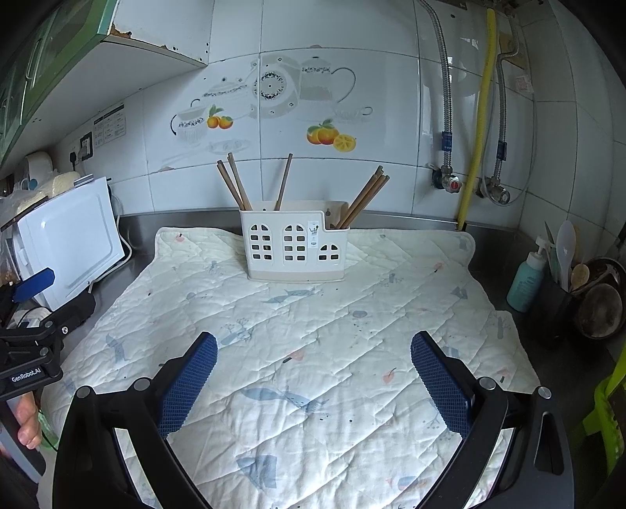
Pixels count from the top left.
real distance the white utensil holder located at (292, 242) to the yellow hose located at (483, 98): 47.7 cm
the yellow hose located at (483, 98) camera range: 28.4 cm
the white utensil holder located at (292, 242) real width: 18.7 cm
